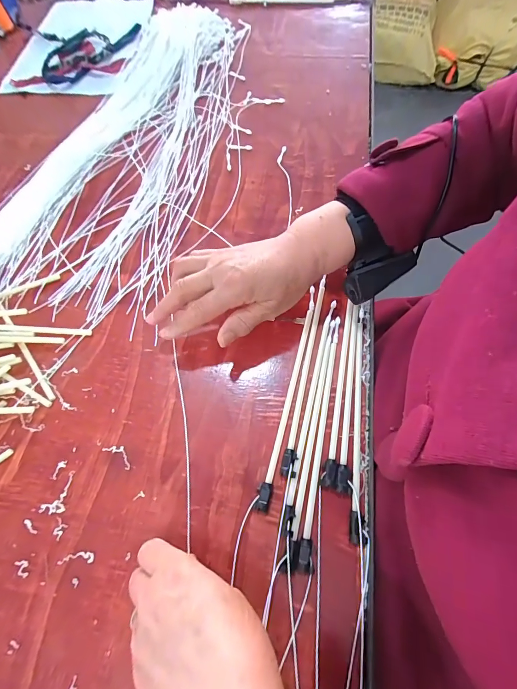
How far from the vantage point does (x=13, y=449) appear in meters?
0.325

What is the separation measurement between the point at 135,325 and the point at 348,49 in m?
0.571

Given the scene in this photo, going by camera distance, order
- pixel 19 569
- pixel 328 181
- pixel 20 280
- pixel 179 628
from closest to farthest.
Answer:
pixel 179 628, pixel 19 569, pixel 20 280, pixel 328 181

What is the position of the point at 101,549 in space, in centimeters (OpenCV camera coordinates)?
(-13.2, 17.2, 28.7)

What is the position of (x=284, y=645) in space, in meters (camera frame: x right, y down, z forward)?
(0.020, 0.229, 0.260)

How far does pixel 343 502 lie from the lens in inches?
11.56

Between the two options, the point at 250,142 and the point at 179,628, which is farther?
the point at 250,142

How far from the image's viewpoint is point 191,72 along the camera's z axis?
1.801 ft

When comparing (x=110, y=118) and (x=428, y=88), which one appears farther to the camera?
(x=428, y=88)

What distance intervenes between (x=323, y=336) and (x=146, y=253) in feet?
0.770

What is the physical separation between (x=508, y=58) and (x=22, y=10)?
177.4 cm

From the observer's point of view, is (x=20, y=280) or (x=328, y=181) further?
(x=328, y=181)

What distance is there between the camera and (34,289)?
397mm

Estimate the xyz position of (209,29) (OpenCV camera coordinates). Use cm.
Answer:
(-8.3, -53.0, 57.6)

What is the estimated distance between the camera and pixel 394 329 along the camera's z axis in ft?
1.162

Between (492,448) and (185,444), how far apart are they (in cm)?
25.1

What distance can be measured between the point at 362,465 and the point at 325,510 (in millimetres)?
50

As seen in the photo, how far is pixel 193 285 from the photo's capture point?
30.8 centimetres

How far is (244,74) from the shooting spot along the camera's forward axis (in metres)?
0.550

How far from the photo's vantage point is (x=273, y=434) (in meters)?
0.319

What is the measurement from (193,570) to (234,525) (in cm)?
7.1

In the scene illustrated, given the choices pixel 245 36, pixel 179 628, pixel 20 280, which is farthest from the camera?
pixel 245 36

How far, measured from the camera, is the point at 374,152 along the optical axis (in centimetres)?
31.1
